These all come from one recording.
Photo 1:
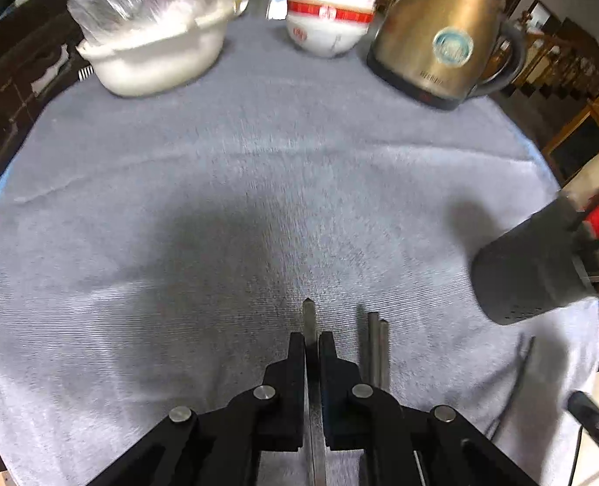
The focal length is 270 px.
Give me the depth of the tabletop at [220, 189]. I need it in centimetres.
18.6 centimeters
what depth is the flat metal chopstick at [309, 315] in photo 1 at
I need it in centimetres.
15.0 centimeters
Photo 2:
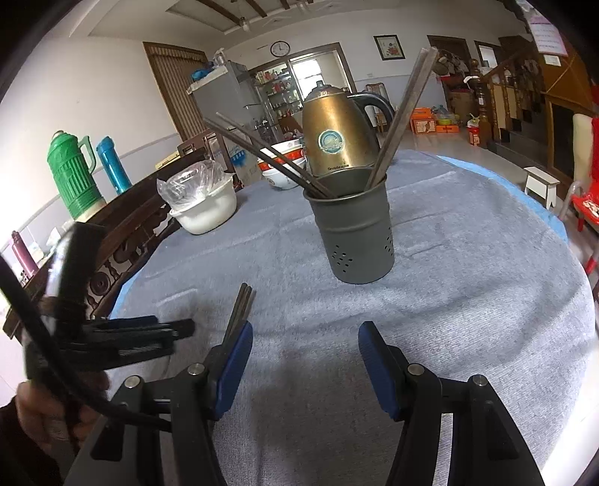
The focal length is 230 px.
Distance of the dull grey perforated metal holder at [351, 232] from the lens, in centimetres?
19.7 centimeters
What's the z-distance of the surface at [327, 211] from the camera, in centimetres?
19.0 centimeters
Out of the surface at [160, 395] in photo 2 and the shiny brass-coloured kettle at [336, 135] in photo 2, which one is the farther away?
The shiny brass-coloured kettle at [336, 135] in photo 2
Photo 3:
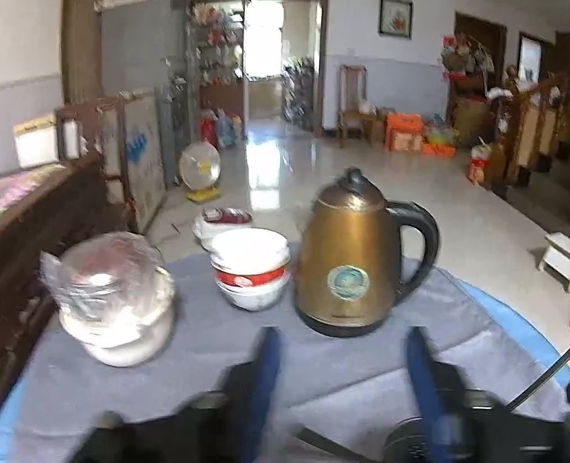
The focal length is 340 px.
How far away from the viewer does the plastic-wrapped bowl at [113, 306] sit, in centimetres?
39.1 centimeters
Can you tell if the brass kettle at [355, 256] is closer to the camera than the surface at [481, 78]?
Yes
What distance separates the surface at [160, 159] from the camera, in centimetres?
254.2 centimeters
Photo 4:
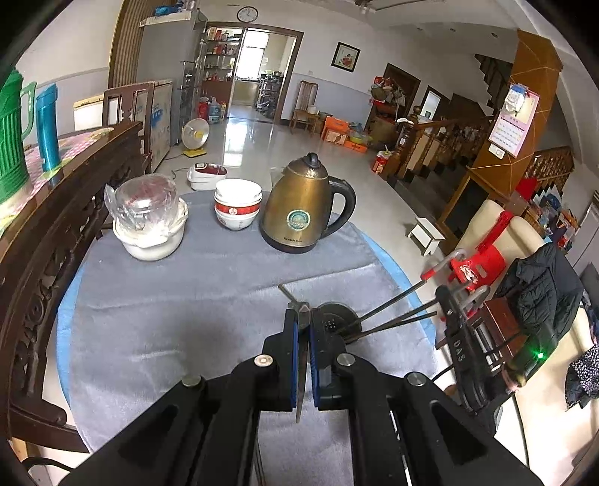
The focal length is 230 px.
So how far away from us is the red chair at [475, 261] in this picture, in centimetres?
138.4 centimeters
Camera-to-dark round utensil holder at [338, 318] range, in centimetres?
37.9 centimeters
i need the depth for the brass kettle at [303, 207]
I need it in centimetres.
49.5 centimeters
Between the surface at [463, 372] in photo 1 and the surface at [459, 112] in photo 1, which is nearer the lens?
The surface at [463, 372] in photo 1
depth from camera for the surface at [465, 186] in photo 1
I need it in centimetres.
23.8 centimeters
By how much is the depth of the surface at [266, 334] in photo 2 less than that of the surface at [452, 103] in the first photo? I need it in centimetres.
7.3 centimeters
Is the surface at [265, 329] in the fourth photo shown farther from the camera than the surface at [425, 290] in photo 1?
Yes
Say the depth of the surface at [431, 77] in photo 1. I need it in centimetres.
26.2 centimeters
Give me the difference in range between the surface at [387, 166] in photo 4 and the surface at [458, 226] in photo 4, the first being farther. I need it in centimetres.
103.9 centimeters
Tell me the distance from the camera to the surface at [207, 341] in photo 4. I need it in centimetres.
36.1 centimeters
